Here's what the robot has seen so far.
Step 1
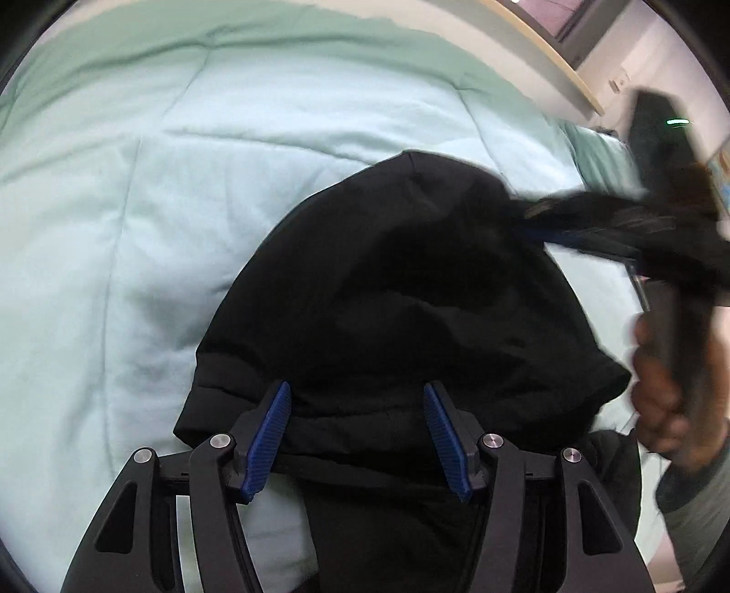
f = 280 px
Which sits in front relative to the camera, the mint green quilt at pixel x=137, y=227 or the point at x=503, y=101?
mint green quilt at pixel x=137, y=227
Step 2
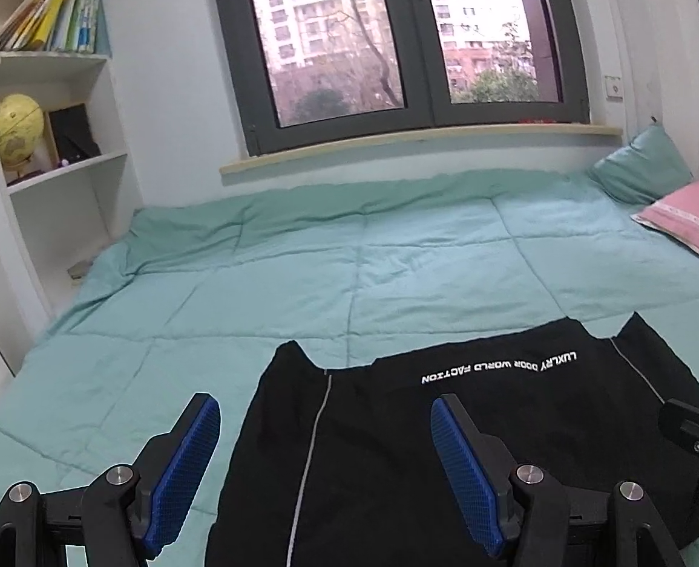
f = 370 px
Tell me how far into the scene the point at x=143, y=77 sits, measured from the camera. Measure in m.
0.98
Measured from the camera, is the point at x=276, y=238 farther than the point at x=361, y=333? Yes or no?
Yes
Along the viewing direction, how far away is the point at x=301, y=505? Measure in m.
0.26
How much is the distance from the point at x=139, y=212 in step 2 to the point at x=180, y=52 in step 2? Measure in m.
0.57
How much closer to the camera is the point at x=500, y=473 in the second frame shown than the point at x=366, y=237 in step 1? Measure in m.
0.05
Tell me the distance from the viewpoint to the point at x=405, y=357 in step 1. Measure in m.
0.12
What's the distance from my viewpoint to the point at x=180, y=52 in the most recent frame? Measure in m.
0.95
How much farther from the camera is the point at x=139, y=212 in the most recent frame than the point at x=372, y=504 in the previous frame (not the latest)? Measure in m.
1.03
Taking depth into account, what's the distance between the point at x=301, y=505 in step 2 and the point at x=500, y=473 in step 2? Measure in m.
0.24
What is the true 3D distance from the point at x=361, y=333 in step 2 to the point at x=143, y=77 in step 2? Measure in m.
1.14
